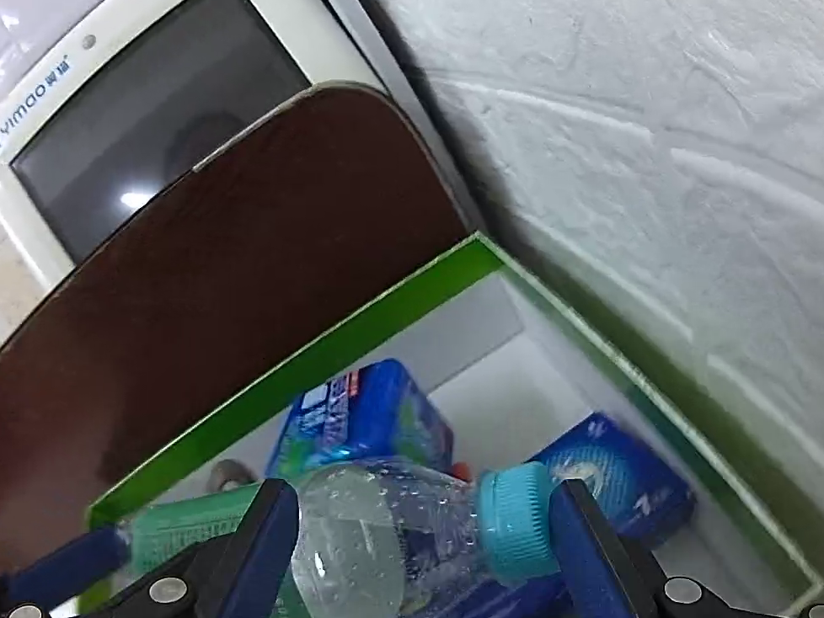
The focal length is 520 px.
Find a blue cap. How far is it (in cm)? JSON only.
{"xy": [516, 524], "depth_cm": 11.0}
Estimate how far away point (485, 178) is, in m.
0.255
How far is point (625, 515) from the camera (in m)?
0.148
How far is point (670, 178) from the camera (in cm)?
10.7
